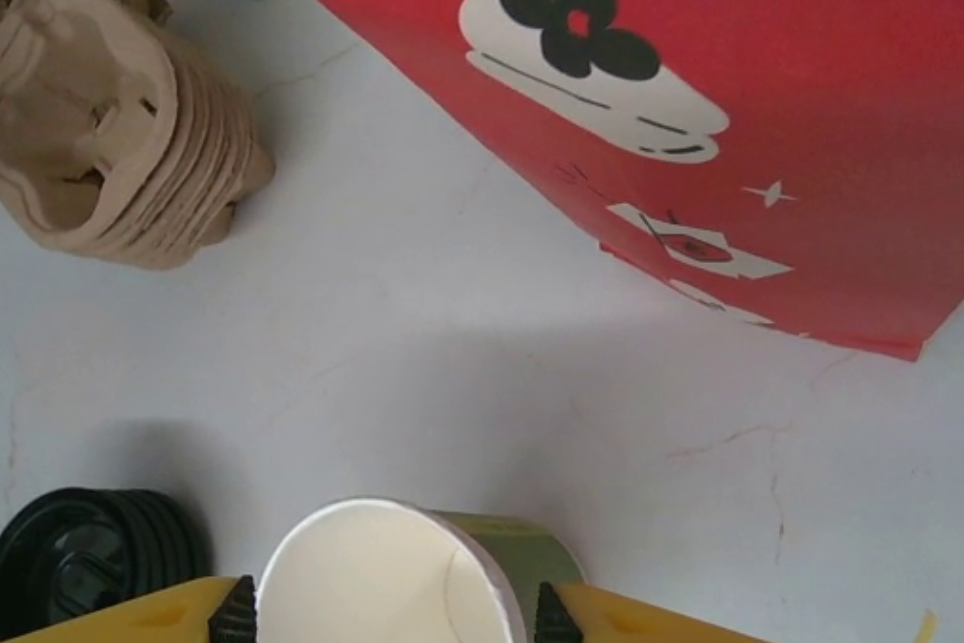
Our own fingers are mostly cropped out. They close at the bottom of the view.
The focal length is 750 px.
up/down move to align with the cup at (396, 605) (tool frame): down by 0.14 m
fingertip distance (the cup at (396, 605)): 0.20 m
